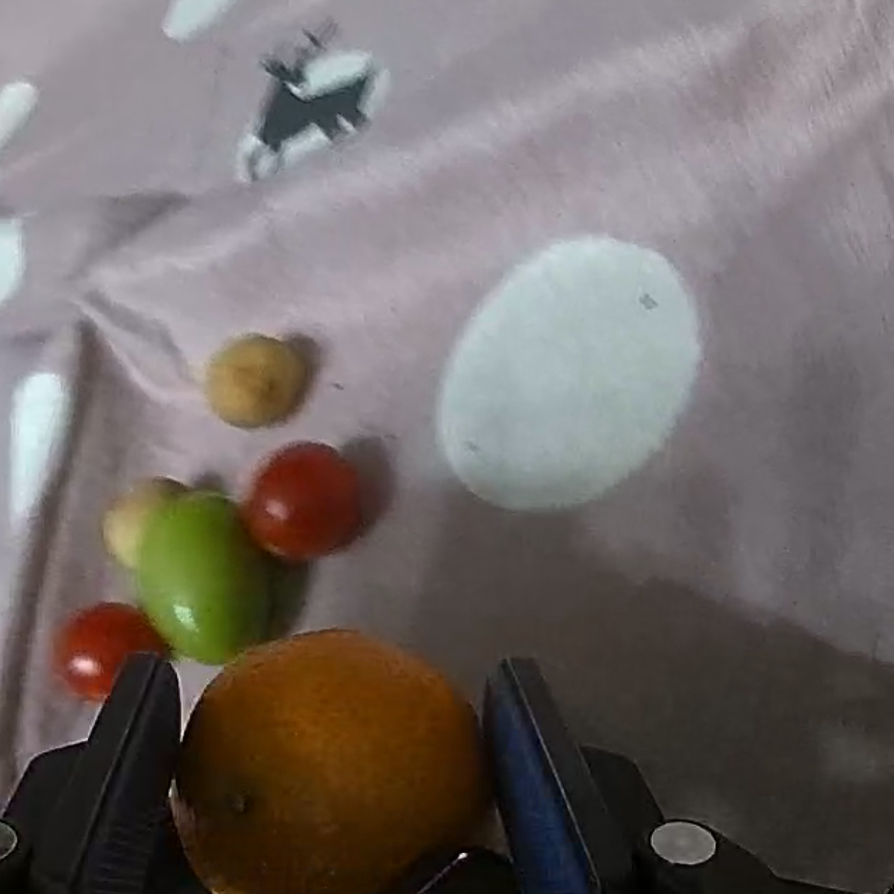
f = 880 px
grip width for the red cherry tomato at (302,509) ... 2.8 cm
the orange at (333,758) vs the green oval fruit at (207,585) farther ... the green oval fruit
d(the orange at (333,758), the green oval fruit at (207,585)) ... 10.7 cm
